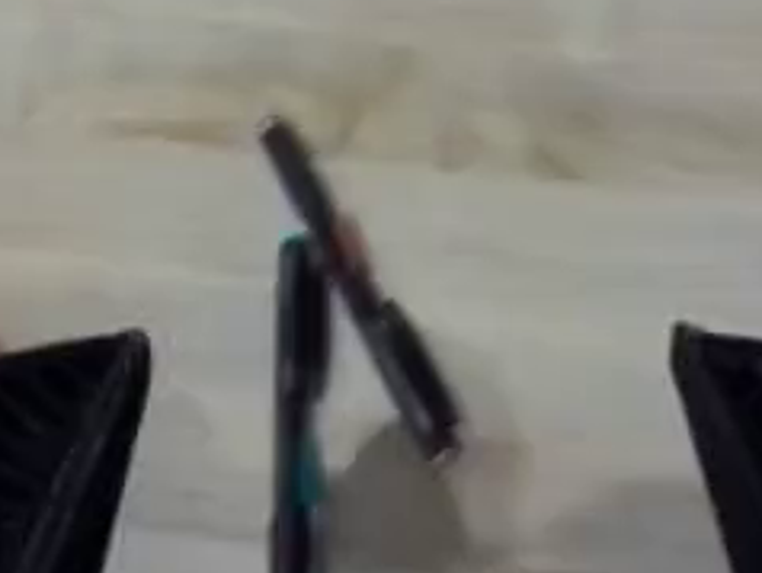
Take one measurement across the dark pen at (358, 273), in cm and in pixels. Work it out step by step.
True size: about 13.1 cm
Opposite edges: (277, 116), (451, 455)
Size in the image = sqrt((451 - 277)^2 + (455 - 116)^2) = 381 px
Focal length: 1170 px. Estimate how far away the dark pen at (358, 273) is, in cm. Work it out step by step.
Distance = focal length * true size / size in the image = 1170 * 13.1 / 381 = 40.2 cm
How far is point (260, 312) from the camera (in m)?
0.399
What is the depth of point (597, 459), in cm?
37.4
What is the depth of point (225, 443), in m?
0.388
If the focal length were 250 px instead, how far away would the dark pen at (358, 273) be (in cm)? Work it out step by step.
Distance = focal length * true size / size in the image = 250 * 13.1 / 381 = 8.6 cm
